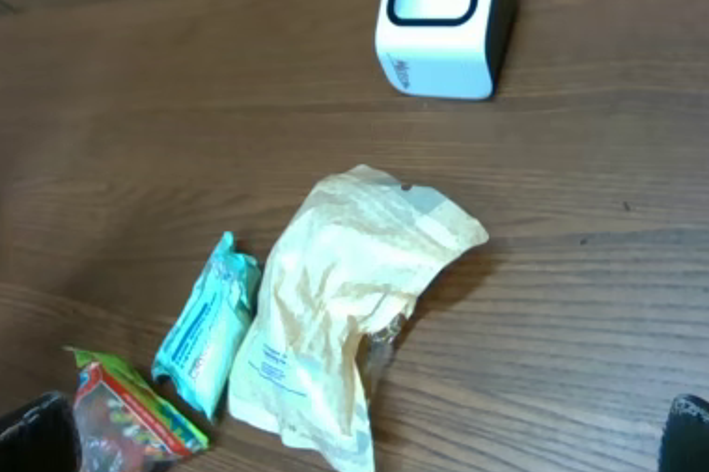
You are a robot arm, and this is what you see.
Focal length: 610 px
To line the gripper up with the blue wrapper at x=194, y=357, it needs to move 5 inches to the left.
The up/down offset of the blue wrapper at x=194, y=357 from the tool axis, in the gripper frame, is 9 inches down.
